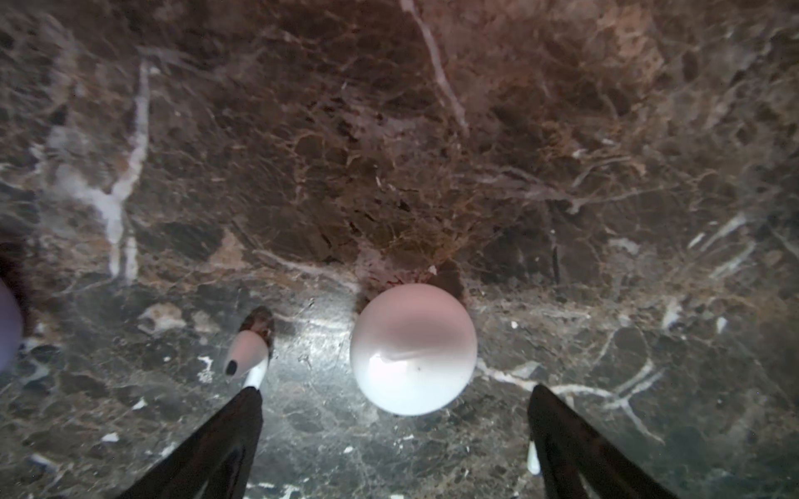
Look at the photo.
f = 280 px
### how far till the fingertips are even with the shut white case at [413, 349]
about 0.013 meters

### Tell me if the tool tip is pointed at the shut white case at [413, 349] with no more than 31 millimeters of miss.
yes

